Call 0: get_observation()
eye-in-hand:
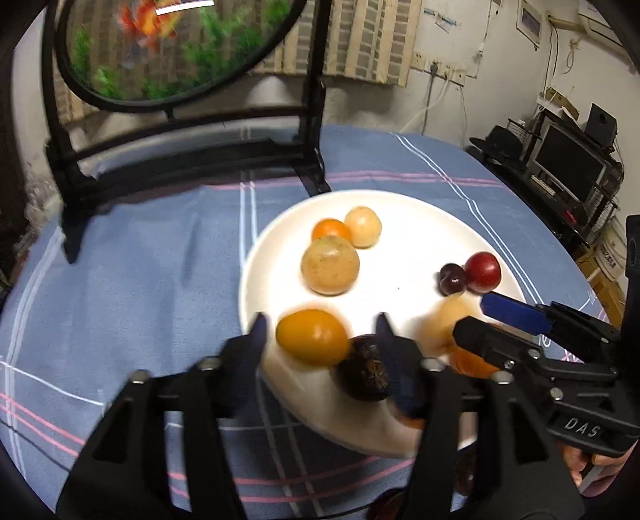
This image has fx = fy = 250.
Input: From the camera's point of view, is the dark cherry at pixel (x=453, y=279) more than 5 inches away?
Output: yes
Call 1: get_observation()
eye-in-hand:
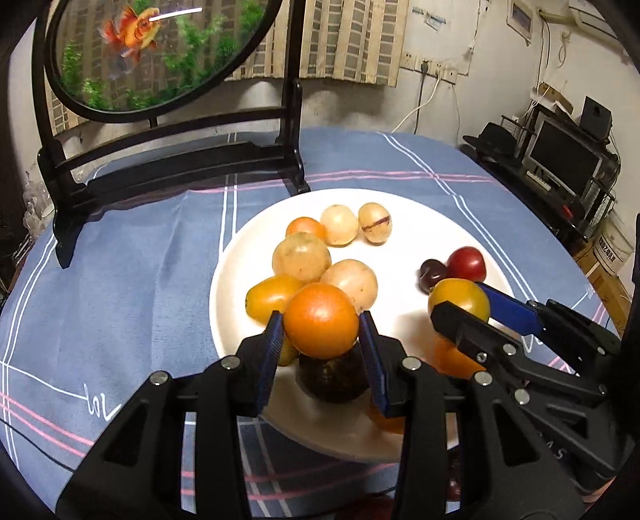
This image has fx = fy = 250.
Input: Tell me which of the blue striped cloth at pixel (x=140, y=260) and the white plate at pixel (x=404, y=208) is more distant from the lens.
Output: the white plate
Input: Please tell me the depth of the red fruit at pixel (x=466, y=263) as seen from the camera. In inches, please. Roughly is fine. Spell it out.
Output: seven inches
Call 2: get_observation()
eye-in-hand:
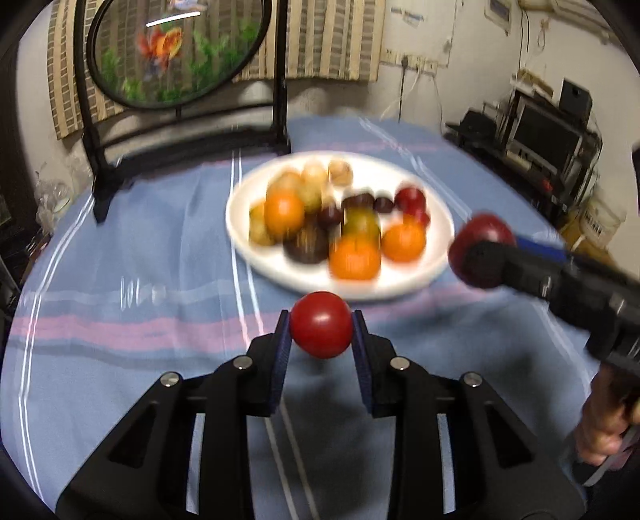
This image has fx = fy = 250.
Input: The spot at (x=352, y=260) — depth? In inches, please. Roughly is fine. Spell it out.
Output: eight inches
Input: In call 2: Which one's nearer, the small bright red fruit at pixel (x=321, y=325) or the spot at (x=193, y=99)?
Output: the small bright red fruit at pixel (x=321, y=325)
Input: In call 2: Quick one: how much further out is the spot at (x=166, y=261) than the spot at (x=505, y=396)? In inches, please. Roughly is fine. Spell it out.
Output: three inches
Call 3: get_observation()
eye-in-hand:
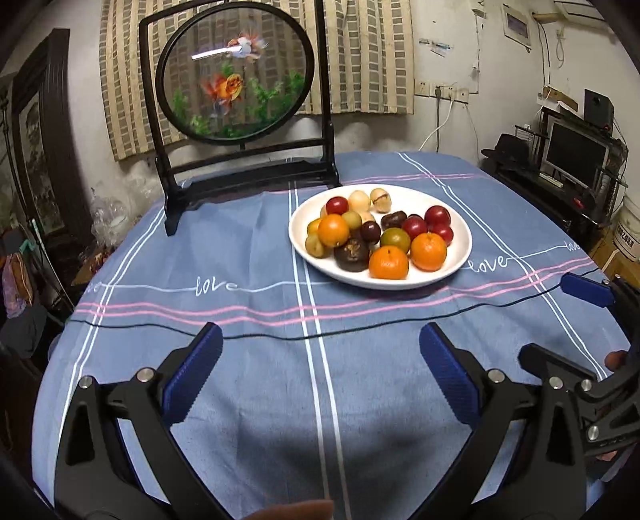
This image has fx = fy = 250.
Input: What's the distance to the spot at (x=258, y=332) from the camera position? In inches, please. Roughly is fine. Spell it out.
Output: nine inches
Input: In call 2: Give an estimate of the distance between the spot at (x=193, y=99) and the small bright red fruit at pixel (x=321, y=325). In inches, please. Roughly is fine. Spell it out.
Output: fifteen inches
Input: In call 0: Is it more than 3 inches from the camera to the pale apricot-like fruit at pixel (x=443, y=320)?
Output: yes
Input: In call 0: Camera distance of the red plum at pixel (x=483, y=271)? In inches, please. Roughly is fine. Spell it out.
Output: seven inches
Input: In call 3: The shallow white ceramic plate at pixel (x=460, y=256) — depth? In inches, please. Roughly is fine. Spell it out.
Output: eleven inches
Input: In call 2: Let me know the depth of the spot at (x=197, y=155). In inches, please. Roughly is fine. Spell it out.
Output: fourteen inches
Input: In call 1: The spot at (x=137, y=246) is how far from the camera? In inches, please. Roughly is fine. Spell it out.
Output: eight inches
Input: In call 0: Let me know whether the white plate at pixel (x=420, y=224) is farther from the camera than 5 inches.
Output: yes
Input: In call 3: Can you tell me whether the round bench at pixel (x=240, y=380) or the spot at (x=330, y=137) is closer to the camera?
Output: the round bench at pixel (x=240, y=380)
